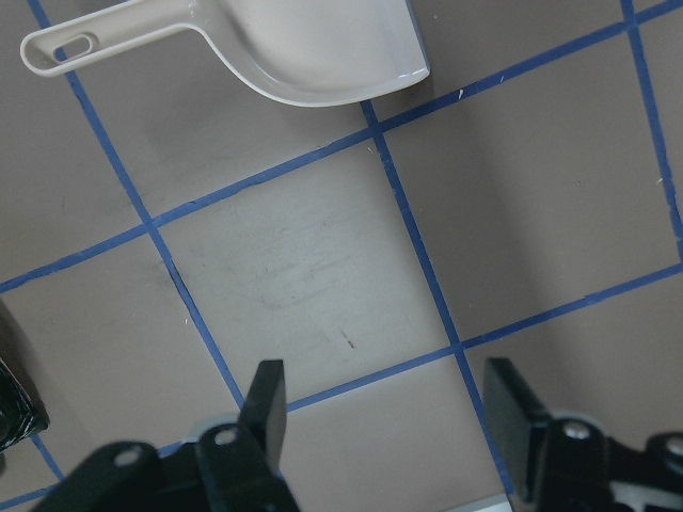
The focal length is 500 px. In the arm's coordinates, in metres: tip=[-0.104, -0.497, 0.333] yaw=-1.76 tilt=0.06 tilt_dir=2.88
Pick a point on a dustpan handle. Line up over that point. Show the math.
Dustpan handle: pixel (131, 24)
Spot straight below the gripper: (371, 204)
Error right in the image ≈ -0.183 m
Error up in the image ≈ 0.151 m
Image right, in the arm's axes = (cos(yaw), sin(yaw)) = (cos(-1.76), sin(-1.76)) = (-0.188, -0.982)
Image up, in the arm's axes = (-sin(yaw), cos(yaw)) = (0.982, -0.188)
Move = error right × image right + error up × image up = -0.183 × (-0.188, -0.982) + 0.151 × (0.982, -0.188) = (0.183, 0.151) m
New position = tip + move = (-0.104, -0.497) + (0.183, 0.151) = (0.079, -0.346) m
Length of the move = √(0.183² + 0.151²) = 0.237 m
Already lined up (within 0.02 m)? 0.237 ≥ 0.02, so no
